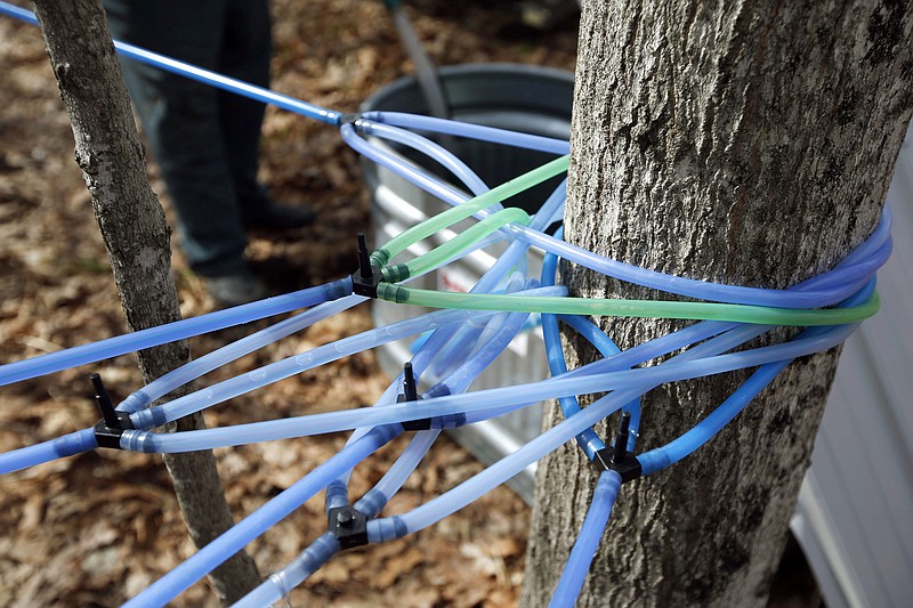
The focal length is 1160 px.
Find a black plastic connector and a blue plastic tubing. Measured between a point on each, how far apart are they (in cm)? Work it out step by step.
Black plastic connector: pixel (108, 418), depth ≈ 65.6 cm
Blue plastic tubing: pixel (498, 398), depth ≈ 66.7 cm
Offset in the image plane ≈ 22.0 cm
Depth offset = 66.7 − 65.6 = 1.1 cm
Total distance = √(offset in the image plane² + depth offset²) = √(22.0² + 1.1²) = 22.0 cm
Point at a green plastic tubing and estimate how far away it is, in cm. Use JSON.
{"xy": [631, 307], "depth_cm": 67.0}
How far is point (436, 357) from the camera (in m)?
0.736
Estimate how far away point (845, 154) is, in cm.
65.1
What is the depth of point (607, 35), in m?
0.656
